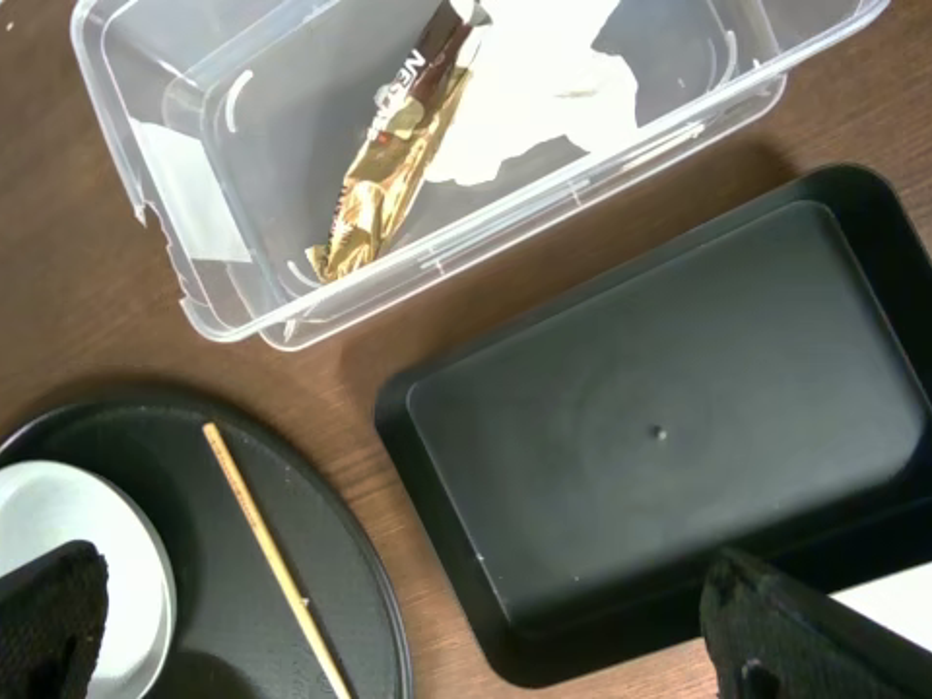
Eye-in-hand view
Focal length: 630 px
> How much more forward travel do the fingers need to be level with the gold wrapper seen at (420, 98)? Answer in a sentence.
Along where the gripper points, the separation between its tips and the gold wrapper seen at (420, 98) is 25.2 centimetres.
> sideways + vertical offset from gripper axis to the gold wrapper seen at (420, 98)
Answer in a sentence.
The in-plane displacement from the gripper axis to the gold wrapper seen at (420, 98) amounts to 0.8 centimetres to the right and 5.5 centimetres up.
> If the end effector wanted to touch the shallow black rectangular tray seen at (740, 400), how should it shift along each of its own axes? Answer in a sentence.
Measured from the fingertips in the gripper frame, the shallow black rectangular tray seen at (740, 400) lies 18.0 centimetres to the right, 9.4 centimetres down and 22.2 centimetres forward.
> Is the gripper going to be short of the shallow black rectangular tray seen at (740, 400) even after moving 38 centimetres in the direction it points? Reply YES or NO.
NO
